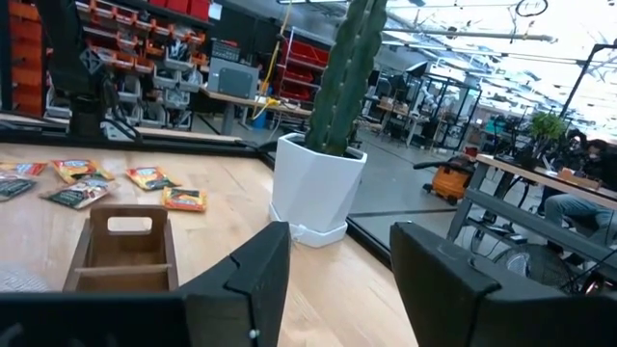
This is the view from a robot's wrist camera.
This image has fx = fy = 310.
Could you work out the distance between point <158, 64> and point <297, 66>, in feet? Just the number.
7
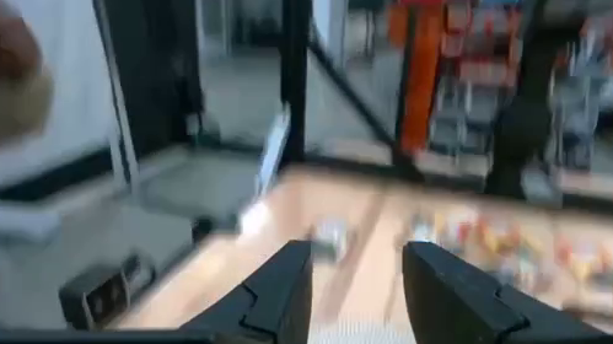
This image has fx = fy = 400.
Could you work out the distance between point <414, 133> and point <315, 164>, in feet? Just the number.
6
